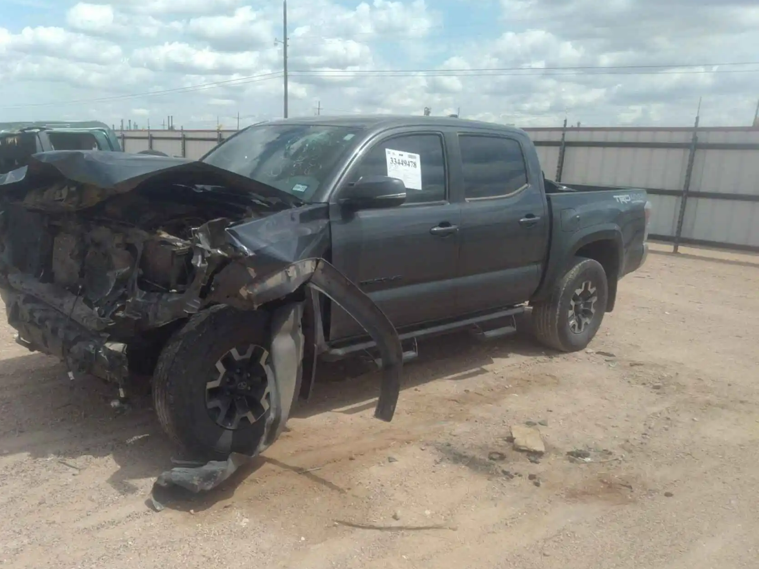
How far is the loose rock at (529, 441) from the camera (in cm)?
450.0
